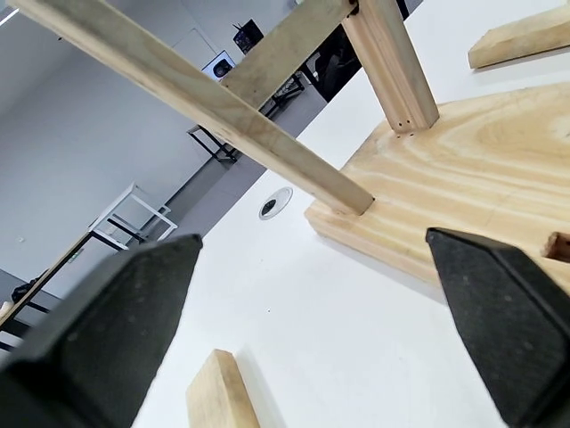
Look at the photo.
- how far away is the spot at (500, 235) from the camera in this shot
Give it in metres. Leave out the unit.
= 0.134
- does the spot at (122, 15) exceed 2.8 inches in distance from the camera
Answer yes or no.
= Yes
